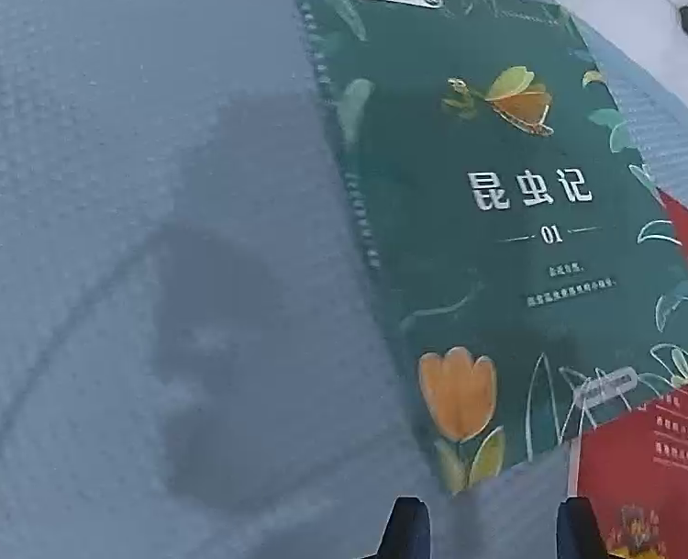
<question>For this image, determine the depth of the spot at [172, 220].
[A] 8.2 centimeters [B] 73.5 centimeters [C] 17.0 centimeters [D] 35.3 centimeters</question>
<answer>C</answer>
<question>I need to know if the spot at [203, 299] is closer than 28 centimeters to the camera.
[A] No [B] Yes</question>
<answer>B</answer>
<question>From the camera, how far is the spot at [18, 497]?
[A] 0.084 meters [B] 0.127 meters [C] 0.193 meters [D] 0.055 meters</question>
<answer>B</answer>
